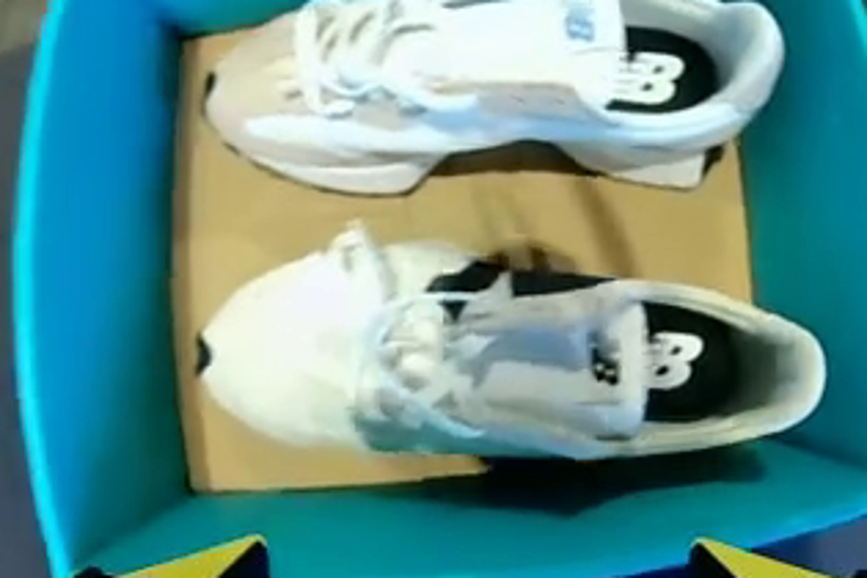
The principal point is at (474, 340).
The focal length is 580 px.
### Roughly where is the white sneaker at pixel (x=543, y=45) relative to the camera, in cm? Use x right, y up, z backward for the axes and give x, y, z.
(2.6, 12.4, -22.2)

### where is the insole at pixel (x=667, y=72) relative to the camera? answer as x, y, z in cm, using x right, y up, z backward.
(10.1, 14.5, -28.2)

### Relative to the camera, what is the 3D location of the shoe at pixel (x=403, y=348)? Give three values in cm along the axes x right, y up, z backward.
(-3.3, -0.4, -24.0)

